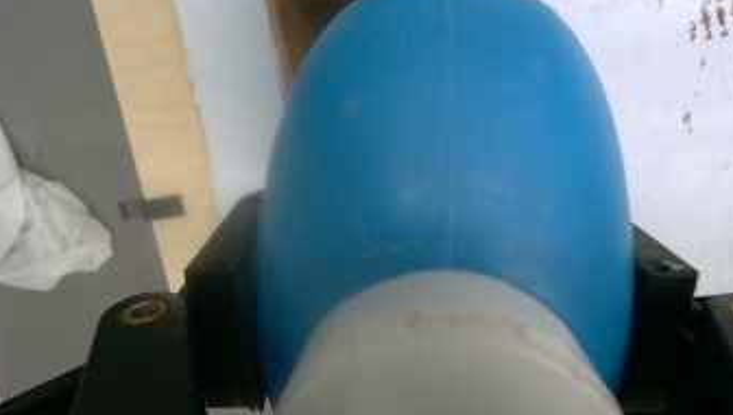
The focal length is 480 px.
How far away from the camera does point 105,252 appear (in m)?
1.18

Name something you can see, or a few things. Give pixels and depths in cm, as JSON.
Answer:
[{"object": "bottle", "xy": [448, 149], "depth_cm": 7.0}]

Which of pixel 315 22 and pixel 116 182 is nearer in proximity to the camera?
pixel 315 22

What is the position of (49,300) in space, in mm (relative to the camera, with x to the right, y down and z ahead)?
(-821, 240, 1226)

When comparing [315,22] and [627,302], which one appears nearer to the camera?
[627,302]

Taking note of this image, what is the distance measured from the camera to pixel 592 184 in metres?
0.07

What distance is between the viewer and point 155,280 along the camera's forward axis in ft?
3.92

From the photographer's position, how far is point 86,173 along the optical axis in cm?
113.5

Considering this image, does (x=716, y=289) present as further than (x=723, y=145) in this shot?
Yes

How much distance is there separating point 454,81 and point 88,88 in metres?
1.23

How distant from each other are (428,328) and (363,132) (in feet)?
0.10

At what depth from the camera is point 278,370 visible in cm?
7.8

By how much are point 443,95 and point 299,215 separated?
29mm

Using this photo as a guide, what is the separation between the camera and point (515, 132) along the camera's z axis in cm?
7.1

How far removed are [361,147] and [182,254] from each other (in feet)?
1.46

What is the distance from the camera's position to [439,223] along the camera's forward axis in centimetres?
6.8

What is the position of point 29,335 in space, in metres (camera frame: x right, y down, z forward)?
(-0.894, 0.339, 1.257)

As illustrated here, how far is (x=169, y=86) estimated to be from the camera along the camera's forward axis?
433 millimetres
